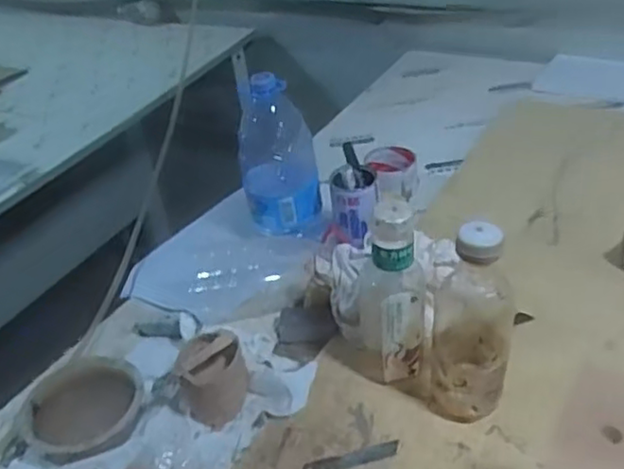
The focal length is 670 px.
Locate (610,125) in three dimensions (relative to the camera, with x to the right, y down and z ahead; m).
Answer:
(0.513, -0.188, 1.149)

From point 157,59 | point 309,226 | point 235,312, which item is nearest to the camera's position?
point 235,312

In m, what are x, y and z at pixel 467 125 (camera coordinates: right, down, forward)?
(0.282, -0.198, 1.212)

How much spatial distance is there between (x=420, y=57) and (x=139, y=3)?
0.85 meters

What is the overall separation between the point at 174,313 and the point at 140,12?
1.22 meters

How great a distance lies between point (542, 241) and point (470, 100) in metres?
0.47

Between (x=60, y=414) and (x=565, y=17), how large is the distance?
3.893 ft

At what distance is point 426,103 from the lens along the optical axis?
127.8 cm

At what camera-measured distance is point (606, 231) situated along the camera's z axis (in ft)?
2.98

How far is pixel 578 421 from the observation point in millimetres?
443

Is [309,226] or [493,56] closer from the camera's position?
[309,226]

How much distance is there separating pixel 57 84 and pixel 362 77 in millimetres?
714

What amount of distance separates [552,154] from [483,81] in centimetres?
30.7

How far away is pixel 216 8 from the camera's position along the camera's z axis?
171.1 cm

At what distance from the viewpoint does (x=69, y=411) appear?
724mm

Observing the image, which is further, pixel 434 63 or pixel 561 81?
pixel 434 63

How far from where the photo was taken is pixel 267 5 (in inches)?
63.79

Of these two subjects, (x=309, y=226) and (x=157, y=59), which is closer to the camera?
(x=309, y=226)

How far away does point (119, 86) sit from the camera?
4.861 feet

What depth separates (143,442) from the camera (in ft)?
2.29

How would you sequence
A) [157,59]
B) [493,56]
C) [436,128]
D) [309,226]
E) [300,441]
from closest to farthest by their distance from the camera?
1. [300,441]
2. [309,226]
3. [436,128]
4. [493,56]
5. [157,59]

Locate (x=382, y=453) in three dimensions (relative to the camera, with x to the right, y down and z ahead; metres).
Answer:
(0.069, 0.213, 0.652)

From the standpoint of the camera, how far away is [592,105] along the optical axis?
48.30 inches
